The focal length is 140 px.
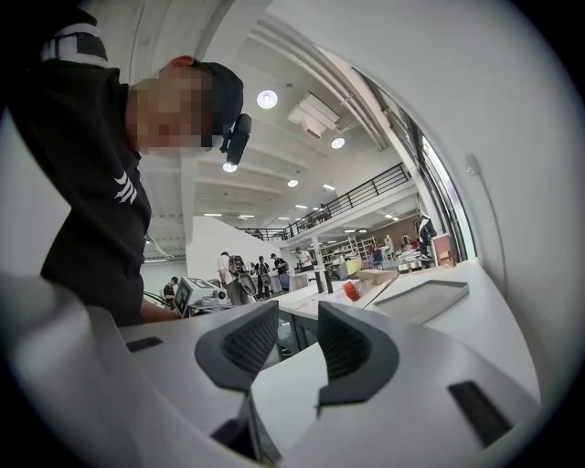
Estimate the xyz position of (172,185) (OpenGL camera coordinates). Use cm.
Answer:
(-191.5, 75.6, -167.9)

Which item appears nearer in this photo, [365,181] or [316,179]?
[365,181]

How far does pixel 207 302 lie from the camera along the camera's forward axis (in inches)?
8.38

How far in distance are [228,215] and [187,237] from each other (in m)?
4.14

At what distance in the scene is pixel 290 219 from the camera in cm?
786.0

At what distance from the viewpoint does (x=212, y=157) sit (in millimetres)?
4019

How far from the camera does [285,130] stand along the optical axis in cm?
402.6

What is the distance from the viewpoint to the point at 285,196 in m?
7.19

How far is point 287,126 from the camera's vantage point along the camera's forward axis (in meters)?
3.93

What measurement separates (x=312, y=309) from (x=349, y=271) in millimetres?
3135

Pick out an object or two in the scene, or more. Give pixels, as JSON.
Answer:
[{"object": "tray", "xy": [421, 298]}]

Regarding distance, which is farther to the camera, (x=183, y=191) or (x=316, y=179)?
(x=316, y=179)

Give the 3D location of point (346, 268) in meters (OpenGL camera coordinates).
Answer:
(1.302, -0.873, -3.265)

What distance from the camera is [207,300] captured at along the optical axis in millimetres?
218

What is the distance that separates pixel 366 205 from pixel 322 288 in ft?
15.26

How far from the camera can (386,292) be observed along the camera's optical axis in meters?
0.72

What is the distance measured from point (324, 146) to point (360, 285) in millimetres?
5687

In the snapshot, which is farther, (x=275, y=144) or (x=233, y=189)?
(x=233, y=189)
